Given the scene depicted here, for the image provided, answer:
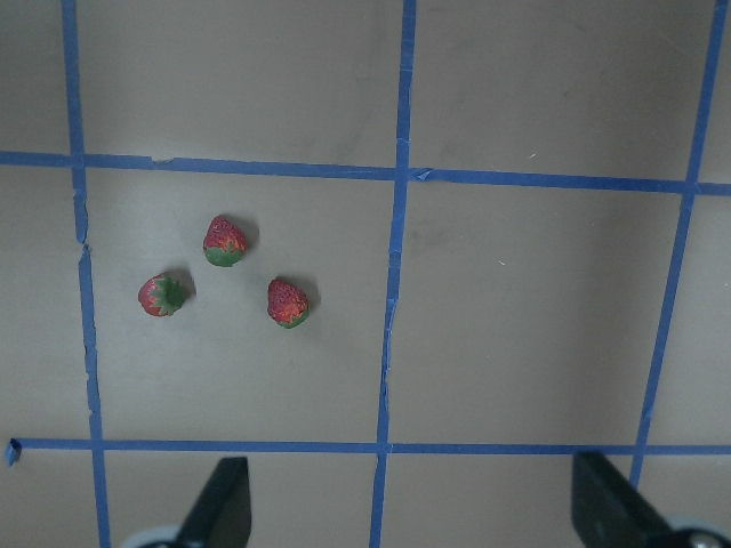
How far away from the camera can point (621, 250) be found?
436 mm

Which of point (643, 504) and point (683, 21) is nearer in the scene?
point (643, 504)

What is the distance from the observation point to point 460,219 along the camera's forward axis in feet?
1.384

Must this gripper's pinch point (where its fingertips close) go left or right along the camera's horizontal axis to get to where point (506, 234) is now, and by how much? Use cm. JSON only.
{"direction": "right", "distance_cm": 10.0}

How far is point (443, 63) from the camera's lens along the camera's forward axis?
0.393 meters

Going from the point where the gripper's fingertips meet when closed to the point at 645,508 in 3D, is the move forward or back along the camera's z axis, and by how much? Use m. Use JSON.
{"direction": "back", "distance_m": 0.046}

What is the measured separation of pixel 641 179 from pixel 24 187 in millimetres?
476

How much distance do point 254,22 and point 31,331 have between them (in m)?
0.296

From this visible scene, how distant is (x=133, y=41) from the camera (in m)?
0.377

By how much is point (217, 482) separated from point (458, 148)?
1.096ft

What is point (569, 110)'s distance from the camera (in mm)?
407

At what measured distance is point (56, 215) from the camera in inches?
15.81

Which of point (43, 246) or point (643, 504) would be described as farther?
point (43, 246)

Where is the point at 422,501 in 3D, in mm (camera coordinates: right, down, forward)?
(50, 205, 480)

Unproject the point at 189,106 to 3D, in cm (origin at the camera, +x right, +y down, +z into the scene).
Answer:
(-13.1, -12.5, 39.0)

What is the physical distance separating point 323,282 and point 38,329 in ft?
0.755

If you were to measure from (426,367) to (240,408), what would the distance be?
16.1 cm

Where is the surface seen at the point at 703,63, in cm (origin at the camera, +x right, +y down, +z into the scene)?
(25.8, -16.3, 40.4)

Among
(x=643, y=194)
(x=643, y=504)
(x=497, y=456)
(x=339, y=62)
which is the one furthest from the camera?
(x=497, y=456)

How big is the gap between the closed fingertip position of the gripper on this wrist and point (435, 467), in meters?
0.336

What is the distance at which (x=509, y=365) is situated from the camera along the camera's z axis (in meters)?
0.454

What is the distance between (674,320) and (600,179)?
5.60 inches

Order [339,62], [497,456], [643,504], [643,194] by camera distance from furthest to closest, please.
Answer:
[497,456]
[643,194]
[339,62]
[643,504]

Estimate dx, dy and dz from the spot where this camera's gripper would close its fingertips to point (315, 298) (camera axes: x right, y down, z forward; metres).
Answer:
(-0.054, -0.039, 0.270)

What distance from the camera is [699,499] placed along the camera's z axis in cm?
49.7

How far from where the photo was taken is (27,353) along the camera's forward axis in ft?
1.395

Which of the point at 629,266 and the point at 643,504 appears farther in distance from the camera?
the point at 629,266
